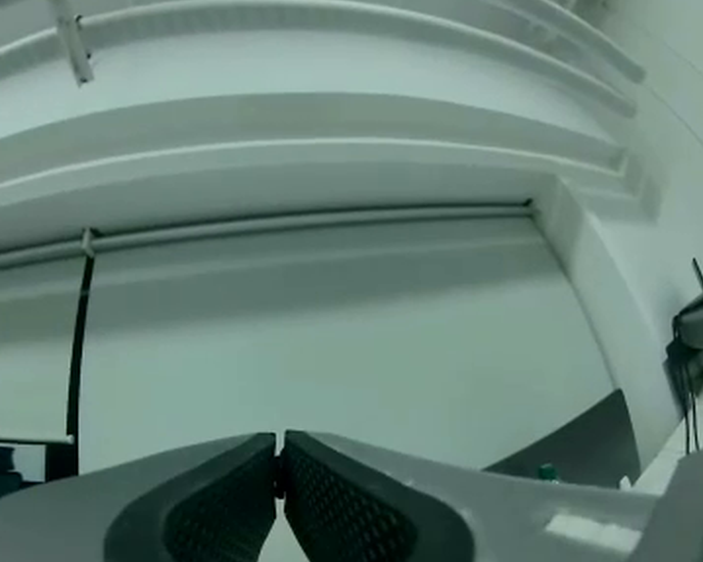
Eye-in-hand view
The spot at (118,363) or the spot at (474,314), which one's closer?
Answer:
The spot at (118,363) is nearer the lens.
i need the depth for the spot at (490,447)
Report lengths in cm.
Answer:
It's about 73.4 centimetres away.
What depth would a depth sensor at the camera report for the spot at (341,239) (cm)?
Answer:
Looks like 93.8 centimetres.
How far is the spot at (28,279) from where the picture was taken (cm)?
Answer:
The depth is 58.0 centimetres.
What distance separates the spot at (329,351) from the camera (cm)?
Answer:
Estimated at 74.9 centimetres.
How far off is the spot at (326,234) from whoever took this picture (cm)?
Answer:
Estimated at 93.5 centimetres.
